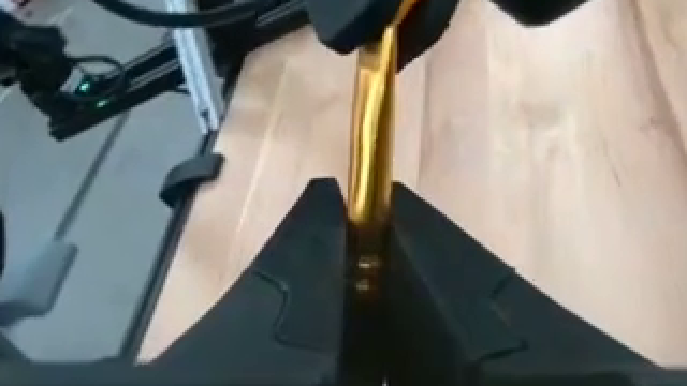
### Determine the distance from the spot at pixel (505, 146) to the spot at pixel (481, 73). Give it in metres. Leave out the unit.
0.074

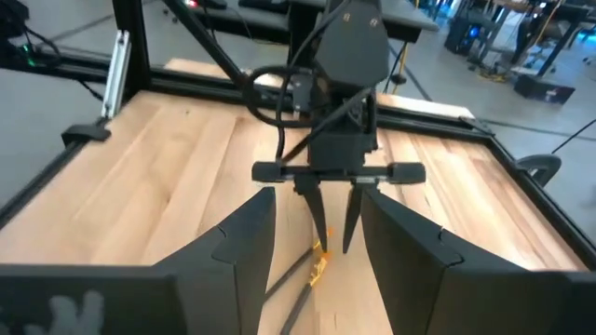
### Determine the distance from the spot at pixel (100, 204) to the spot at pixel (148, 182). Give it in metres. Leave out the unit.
0.061

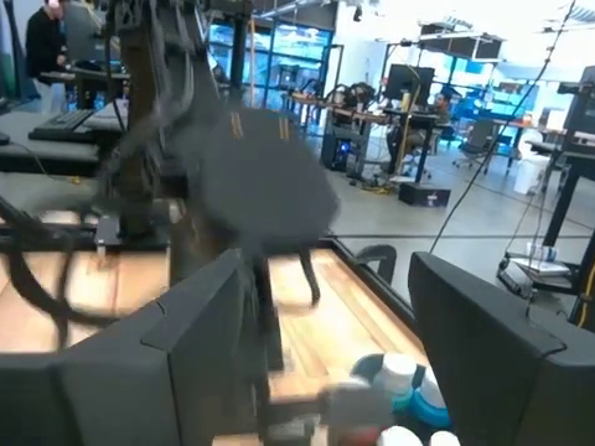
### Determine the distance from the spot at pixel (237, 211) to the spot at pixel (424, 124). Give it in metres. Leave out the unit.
4.735

